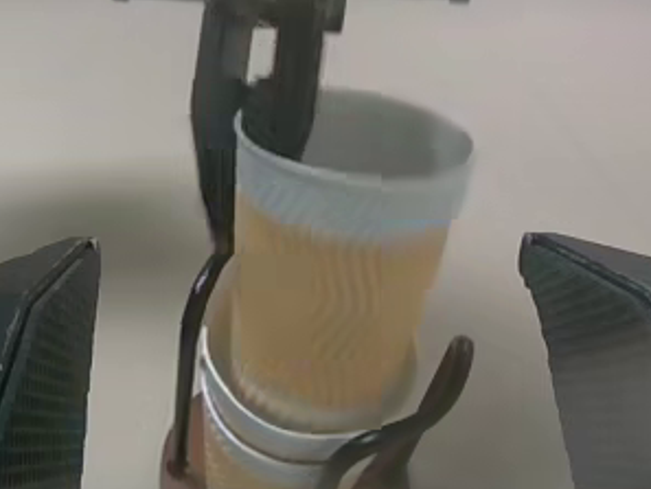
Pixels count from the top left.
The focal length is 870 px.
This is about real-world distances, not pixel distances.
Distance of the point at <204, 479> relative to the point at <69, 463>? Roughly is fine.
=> 27 centimeters
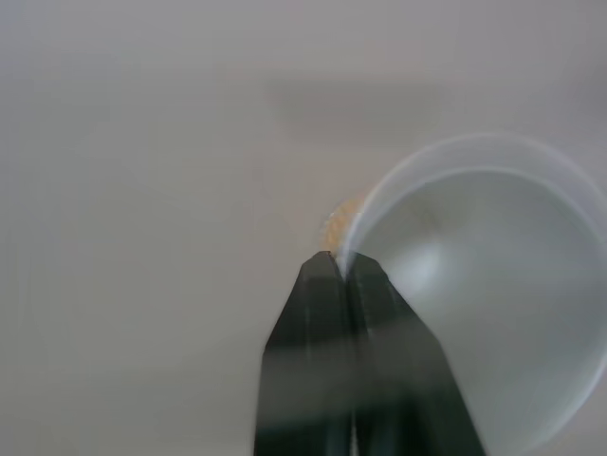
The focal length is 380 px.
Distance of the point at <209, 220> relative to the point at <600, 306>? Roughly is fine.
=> 13 centimeters
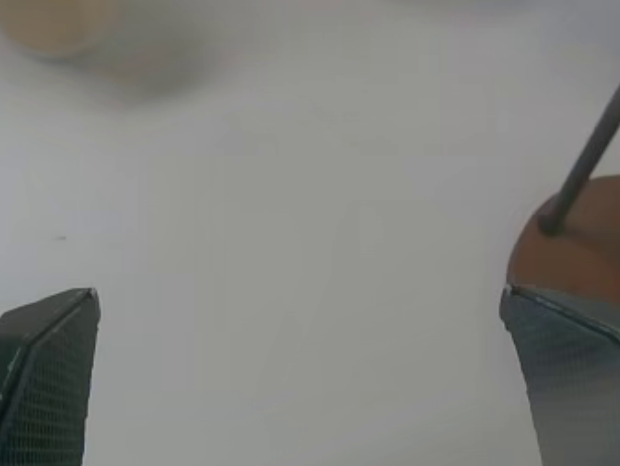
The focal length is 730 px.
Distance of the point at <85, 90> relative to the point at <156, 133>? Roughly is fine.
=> 4 centimeters
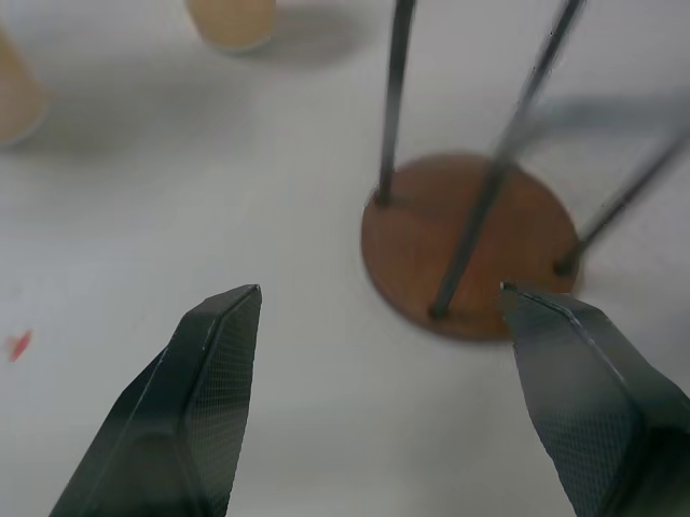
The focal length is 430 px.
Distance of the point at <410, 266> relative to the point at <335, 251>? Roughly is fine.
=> 4 centimeters
